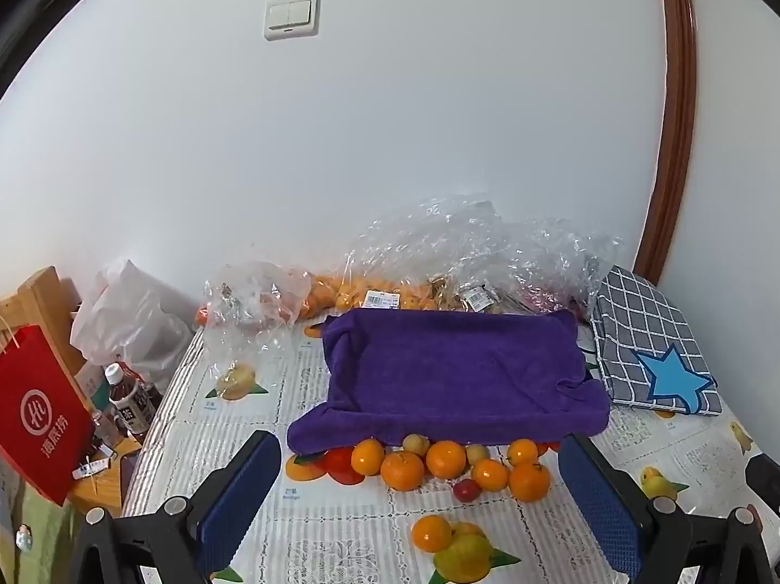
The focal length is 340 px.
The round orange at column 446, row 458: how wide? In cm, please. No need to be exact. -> Approximately 4 cm.
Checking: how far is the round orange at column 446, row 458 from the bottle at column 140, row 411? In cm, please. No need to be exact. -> approx 45 cm
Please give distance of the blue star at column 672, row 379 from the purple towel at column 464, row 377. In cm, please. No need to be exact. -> Roughly 34 cm in a straight line.
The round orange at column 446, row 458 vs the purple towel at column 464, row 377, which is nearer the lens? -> The round orange, I think.
